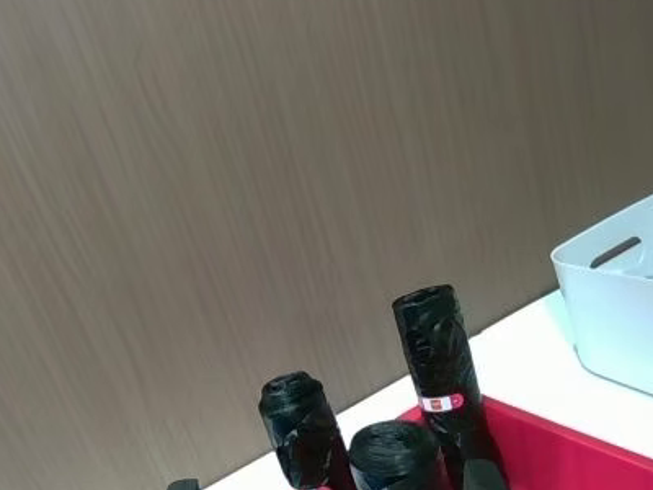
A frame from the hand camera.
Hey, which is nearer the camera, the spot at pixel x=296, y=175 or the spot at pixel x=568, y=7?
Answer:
The spot at pixel x=296, y=175.
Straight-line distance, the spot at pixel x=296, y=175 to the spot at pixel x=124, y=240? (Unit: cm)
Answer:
16.2 cm.
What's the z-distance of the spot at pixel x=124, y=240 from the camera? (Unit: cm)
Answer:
51.7 cm.
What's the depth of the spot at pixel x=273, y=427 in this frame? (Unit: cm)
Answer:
38.2 cm.
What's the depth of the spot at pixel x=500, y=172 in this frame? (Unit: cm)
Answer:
68.7 cm.
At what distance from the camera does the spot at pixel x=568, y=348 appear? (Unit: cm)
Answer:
63.2 cm.
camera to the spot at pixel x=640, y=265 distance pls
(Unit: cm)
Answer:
62.0 cm.
